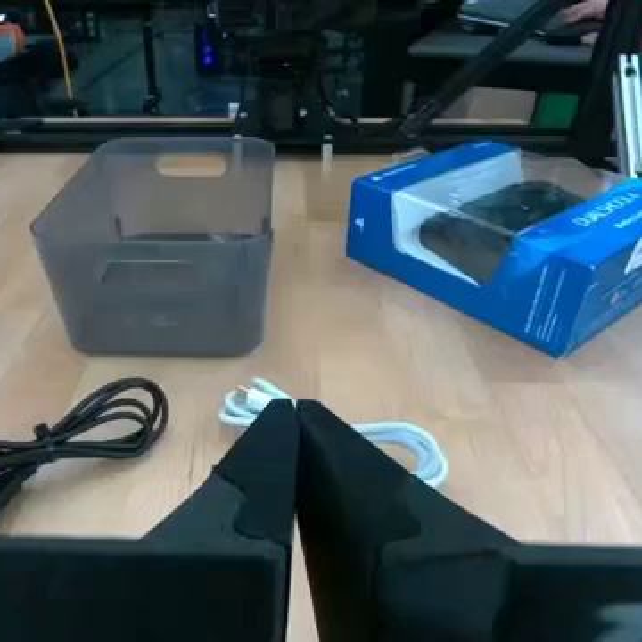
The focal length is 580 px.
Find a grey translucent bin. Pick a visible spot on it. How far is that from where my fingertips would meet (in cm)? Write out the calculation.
Where the fingertips would meet: pixel (294, 427), depth ≈ 11.0 cm
Grey translucent bin: pixel (154, 250), depth ≈ 31.8 cm
Ahead = object depth - fingertip depth = 31.8 - 11.0 = 20.8 cm
Right of the fingertips ≈ -5.8 cm
Down from the fingertips ≈ -6.0 cm
Total distance = sqrt(ahead^2 + right^2 + down^2) = sqrt(20.8^2 + (-5.8)^2 + (-6.0)^2) = 22.4 cm
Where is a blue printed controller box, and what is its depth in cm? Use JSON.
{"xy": [530, 232], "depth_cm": 35.9}
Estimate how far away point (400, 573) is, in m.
0.053
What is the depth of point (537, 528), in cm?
25.4
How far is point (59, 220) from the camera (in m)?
0.359
